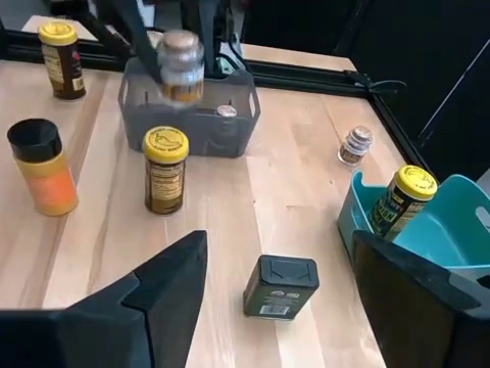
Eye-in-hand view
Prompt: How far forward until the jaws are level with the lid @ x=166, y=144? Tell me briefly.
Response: Roughly 25.0 cm ahead of the tips.

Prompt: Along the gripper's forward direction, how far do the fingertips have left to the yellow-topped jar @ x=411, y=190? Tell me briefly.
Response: It's 26.1 cm.

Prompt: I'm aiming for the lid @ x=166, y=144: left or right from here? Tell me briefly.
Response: Left for the lid @ x=166, y=144.

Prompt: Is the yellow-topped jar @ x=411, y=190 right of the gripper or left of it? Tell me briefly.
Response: Right for the yellow-topped jar @ x=411, y=190.

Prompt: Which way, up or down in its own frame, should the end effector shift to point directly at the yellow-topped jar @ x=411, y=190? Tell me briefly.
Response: The gripper should go down.

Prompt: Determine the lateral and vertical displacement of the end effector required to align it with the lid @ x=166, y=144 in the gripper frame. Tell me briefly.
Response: It's 9.6 cm left and 2.7 cm down.

